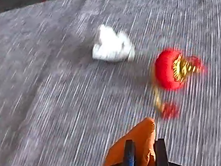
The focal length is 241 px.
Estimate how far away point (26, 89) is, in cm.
27.3
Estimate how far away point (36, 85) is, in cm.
27.3
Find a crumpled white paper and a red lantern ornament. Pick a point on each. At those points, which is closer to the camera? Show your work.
Crumpled white paper: pixel (112, 44), depth ≈ 23.5 cm
Red lantern ornament: pixel (172, 72), depth ≈ 21.0 cm
Comparison: 21.0 < 23.5
Closer to the camera: red lantern ornament
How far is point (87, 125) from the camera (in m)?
0.222
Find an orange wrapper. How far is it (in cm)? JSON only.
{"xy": [138, 148], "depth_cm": 11.4}
